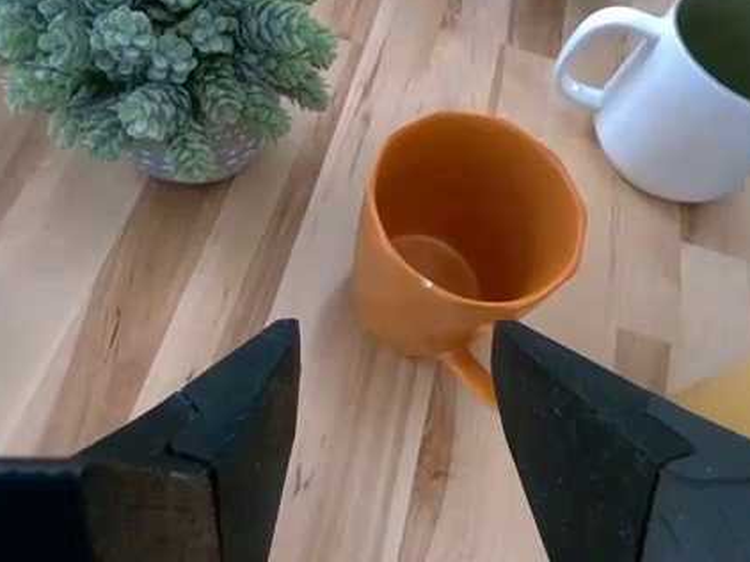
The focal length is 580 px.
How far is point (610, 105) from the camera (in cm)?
35.4
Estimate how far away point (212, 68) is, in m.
0.23
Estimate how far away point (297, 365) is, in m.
0.10
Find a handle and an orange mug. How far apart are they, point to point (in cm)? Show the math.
Handle: at (646, 25), depth ≈ 30.9 cm
Orange mug: at (473, 214), depth ≈ 28.8 cm
Gap in the image plane ≈ 14.2 cm
Depth gap = 30.9 − 28.8 = 2.1 cm
Distance = √(gap in the image plane² + depth gap²) = √(14.2² + 2.1²) = 14.4 cm
